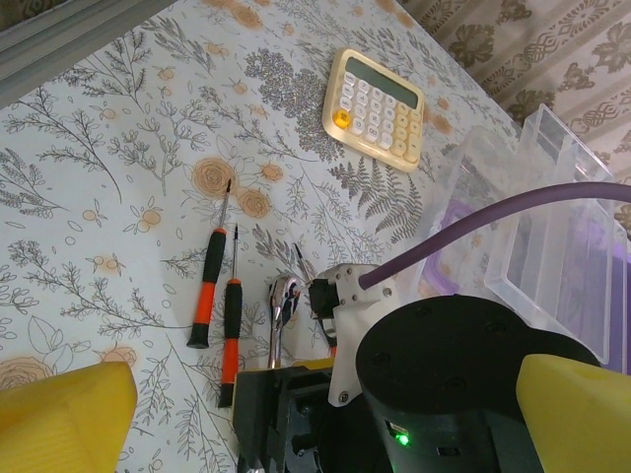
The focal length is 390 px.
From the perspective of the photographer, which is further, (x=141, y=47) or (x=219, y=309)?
(x=141, y=47)

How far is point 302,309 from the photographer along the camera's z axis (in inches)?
13.21

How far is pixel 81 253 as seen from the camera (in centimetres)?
26.9

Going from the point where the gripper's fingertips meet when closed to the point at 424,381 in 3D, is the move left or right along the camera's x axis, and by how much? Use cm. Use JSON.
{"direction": "right", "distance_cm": 3.0}

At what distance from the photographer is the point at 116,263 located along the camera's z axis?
278 millimetres

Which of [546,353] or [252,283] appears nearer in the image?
[546,353]

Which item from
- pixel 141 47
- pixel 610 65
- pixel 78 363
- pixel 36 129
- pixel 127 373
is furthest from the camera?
pixel 610 65

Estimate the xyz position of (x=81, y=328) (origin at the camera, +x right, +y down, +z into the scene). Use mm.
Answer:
(-159, 61, 255)

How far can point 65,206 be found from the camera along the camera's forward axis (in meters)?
0.27

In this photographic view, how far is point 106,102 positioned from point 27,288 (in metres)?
0.16

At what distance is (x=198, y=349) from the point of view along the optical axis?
286mm

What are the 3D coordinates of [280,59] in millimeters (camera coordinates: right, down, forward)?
(-42, -194, 417)

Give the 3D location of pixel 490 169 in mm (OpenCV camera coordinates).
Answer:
(242, -95, 539)

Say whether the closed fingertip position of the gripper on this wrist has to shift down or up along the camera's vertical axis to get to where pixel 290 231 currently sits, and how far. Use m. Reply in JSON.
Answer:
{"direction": "up", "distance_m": 0.040}

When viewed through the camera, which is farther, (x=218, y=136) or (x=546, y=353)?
(x=218, y=136)

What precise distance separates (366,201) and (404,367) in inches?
11.86

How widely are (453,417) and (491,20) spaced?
618 mm

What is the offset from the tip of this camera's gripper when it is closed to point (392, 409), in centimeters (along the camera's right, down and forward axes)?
(1.9, 1.5, 1.6)

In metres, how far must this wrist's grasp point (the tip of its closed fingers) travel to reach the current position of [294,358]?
0.24

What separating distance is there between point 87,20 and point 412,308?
0.37 meters

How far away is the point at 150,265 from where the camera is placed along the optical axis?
0.29 meters

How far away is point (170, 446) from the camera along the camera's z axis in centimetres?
25.8

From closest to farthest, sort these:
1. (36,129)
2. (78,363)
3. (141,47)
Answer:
(78,363)
(36,129)
(141,47)

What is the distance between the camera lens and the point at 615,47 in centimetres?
51.1

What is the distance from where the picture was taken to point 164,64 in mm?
348

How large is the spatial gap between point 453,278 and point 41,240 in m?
0.39

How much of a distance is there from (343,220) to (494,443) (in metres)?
0.29
